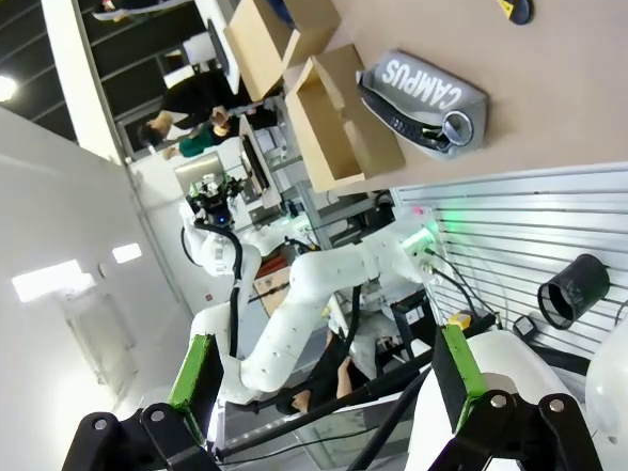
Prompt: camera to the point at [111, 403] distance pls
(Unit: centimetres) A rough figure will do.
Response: 236 centimetres

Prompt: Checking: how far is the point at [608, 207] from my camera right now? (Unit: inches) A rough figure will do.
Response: 17 inches

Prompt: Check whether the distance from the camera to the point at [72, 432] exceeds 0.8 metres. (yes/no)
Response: yes

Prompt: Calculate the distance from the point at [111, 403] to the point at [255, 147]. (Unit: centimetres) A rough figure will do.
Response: 207 centimetres

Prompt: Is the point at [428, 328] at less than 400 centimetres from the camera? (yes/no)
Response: yes

